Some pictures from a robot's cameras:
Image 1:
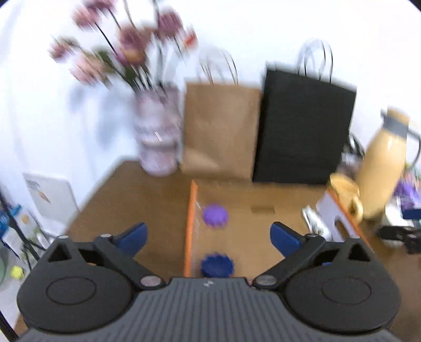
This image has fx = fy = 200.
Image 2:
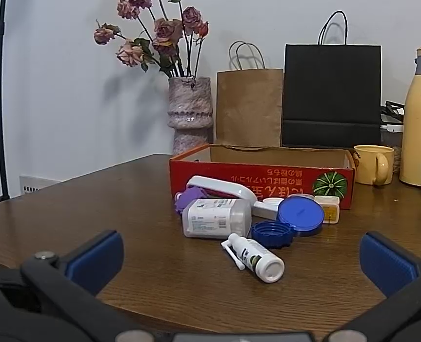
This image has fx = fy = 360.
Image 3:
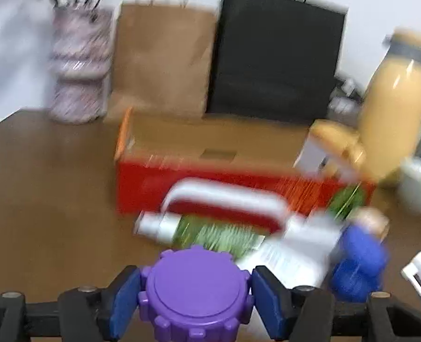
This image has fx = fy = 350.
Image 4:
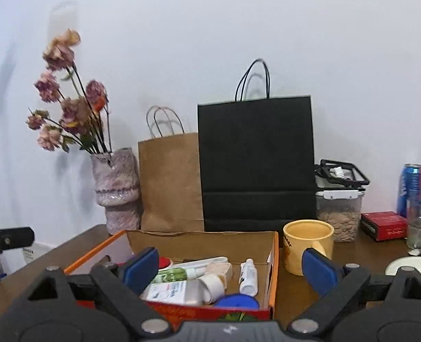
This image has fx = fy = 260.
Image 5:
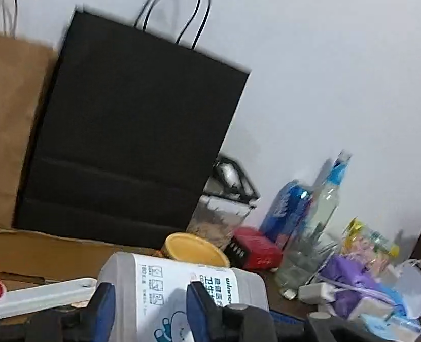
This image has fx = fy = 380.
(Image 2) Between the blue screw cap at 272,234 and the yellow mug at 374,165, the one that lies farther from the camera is the yellow mug.
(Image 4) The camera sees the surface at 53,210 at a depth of 948 mm.
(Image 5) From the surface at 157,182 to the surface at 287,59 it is 342 mm.
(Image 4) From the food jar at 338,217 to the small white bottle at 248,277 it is 260 mm.
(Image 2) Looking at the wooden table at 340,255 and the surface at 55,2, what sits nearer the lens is the wooden table at 340,255.
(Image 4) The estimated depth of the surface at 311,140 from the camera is 488 mm.
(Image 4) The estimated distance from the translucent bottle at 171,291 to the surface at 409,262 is 359 mm.
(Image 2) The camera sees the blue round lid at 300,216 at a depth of 493 mm.
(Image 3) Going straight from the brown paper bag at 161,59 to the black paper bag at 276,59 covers 233 mm.
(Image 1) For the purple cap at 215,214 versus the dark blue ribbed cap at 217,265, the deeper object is the purple cap.
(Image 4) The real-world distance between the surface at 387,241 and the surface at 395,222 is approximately 50 mm.
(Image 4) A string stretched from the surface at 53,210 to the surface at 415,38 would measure 1418 mm.
